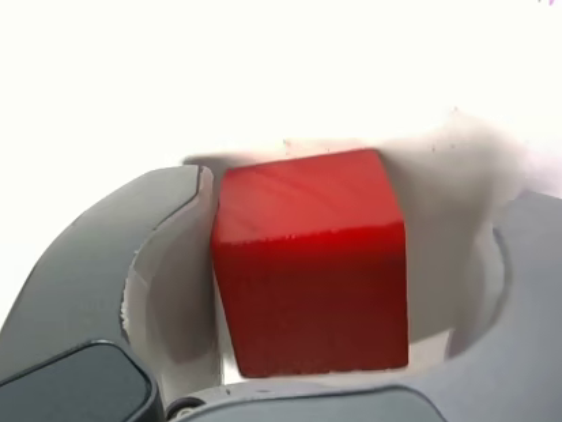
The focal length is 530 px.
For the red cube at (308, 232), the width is 39 millimeters.
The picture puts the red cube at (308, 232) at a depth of 109 millimeters.
